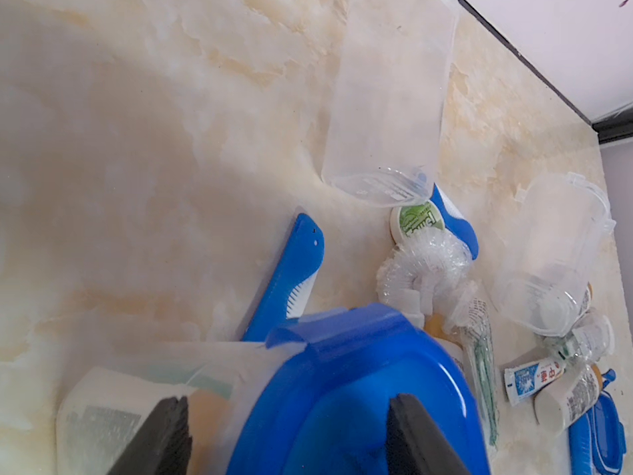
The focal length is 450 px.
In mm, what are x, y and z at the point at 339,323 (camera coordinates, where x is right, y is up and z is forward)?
(5, -18, 110)

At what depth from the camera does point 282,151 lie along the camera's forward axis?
0.947 feet

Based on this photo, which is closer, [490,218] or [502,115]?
[490,218]

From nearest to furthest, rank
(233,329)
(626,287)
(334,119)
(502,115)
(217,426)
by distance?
(217,426) < (233,329) < (334,119) < (502,115) < (626,287)

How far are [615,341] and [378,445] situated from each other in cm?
68.5

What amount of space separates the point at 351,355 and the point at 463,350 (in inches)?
10.69

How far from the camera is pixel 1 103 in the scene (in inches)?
6.98

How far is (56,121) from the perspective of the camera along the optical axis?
7.57 inches

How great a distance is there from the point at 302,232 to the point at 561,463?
39.1 centimetres

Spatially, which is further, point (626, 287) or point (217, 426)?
point (626, 287)

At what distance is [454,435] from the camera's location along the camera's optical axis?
128 millimetres

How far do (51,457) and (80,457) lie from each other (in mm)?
19

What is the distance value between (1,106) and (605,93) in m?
0.853

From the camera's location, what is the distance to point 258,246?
26.6 centimetres

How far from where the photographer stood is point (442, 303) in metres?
0.349

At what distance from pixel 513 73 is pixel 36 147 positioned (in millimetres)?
564

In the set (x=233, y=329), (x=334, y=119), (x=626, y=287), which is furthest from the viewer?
(x=626, y=287)

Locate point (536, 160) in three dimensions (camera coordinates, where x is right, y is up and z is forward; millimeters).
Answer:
(277, 95, 586)

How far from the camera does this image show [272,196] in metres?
0.279

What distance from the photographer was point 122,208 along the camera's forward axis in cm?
21.1

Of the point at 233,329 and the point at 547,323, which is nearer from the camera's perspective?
the point at 233,329

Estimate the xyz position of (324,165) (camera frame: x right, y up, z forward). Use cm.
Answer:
(0.5, 4.7, 29.8)

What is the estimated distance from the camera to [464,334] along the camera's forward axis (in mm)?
346
